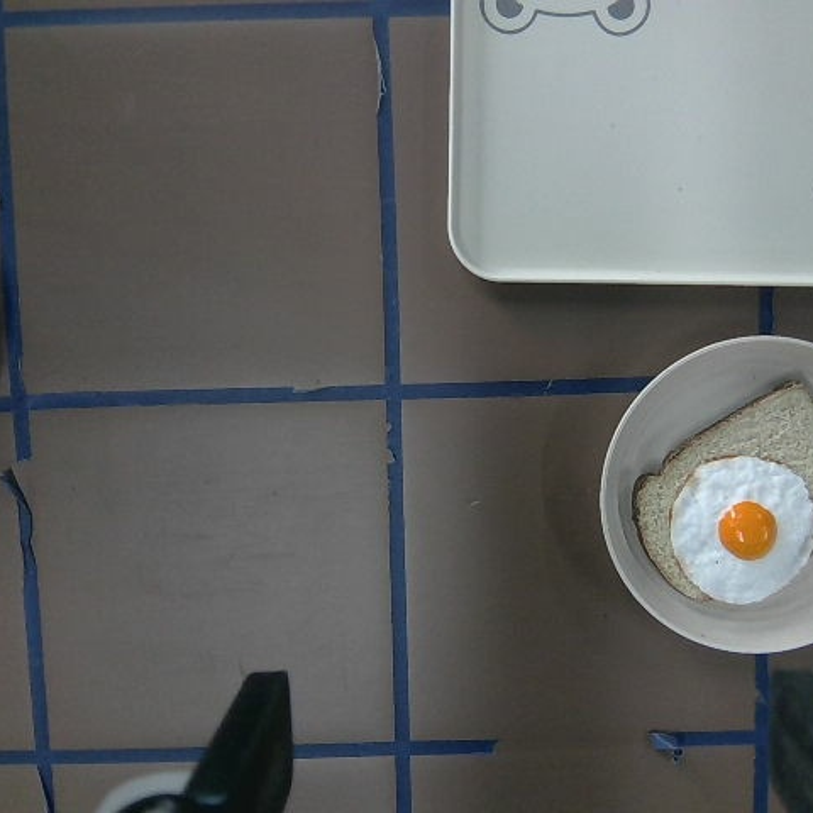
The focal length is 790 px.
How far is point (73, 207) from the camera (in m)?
0.492
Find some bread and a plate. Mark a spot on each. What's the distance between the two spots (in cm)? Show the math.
Bread: pixel (779, 427), depth ≈ 48.8 cm
Plate: pixel (722, 376), depth ≈ 49.0 cm
Difference across the image ≈ 4.7 cm
Depth difference = 49.0 − 48.8 = 0.2 cm
Distance = √(difference across the image² + depth difference²) = √(4.7² + 0.2²) = 4.7 cm
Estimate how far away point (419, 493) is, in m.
0.508
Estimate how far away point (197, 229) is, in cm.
49.4
